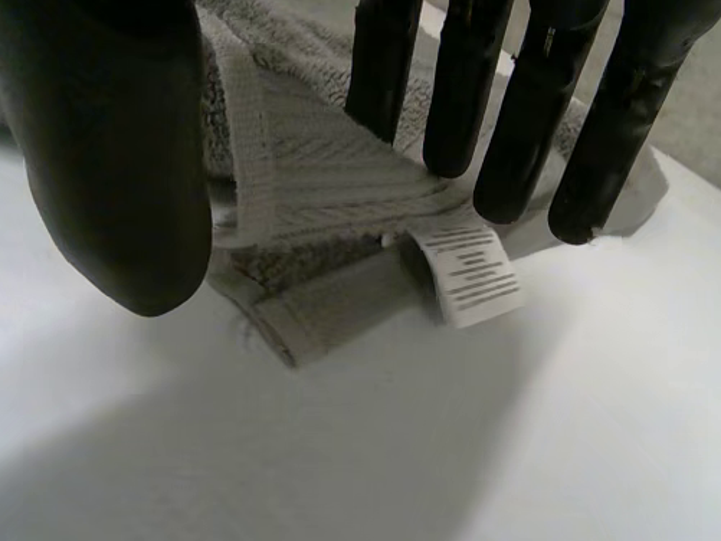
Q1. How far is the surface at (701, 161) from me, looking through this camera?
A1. 53.4 centimetres, roughly.

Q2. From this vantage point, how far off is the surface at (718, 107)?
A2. Roughly 51.4 centimetres from the viewpoint.

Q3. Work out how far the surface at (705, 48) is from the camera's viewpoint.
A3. About 50.7 centimetres.

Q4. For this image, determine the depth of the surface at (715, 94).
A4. Somewhere near 51.2 centimetres.

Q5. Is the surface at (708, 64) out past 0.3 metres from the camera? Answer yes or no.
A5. Yes

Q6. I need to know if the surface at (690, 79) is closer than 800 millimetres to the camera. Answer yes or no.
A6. Yes

